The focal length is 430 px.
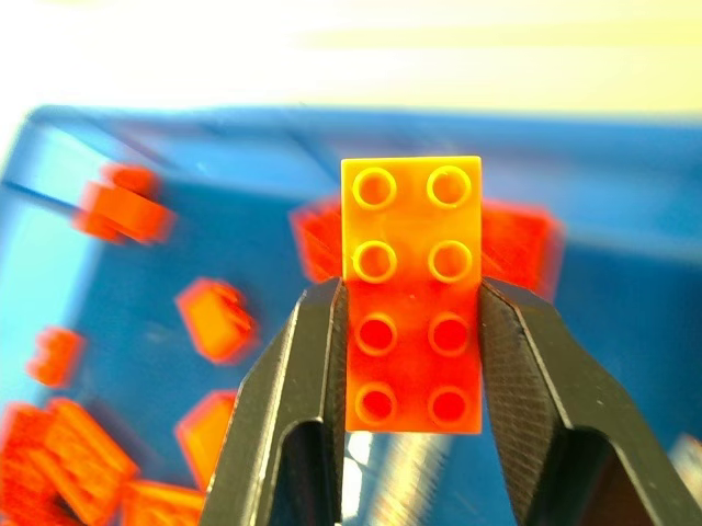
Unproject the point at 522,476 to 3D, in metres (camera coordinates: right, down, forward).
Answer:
(0.027, 0.032, 0.065)

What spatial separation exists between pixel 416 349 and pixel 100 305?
20.3 centimetres

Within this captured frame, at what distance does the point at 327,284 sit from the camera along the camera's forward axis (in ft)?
0.290

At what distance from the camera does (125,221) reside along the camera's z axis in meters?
0.227

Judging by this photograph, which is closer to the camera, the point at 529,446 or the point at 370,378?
the point at 529,446

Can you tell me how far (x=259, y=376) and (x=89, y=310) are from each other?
8.33 inches

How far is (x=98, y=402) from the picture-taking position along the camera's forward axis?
21.5cm

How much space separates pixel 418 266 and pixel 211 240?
0.470ft

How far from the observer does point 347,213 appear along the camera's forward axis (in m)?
0.096

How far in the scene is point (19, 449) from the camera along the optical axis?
213 mm

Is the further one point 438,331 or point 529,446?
point 438,331

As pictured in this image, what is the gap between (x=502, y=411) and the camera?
7.4 centimetres

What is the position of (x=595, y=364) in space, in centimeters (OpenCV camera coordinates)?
(3.6, 1.5, 6.2)

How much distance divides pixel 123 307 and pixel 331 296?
0.184 metres

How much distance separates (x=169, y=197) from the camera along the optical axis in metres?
0.227

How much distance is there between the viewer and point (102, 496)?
0.619ft

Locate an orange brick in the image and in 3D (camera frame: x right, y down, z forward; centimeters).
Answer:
[414,289], at (1.5, 0.6, 9.2)
